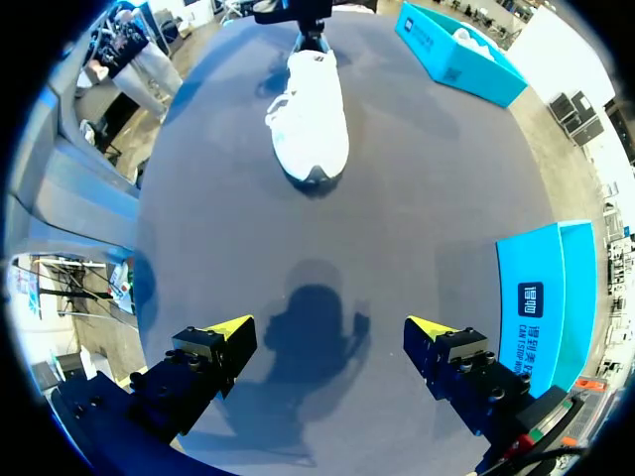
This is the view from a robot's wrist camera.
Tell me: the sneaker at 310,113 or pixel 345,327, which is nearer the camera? the sneaker at 310,113
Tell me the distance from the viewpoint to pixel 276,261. about 262 mm
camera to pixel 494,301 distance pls about 271 mm
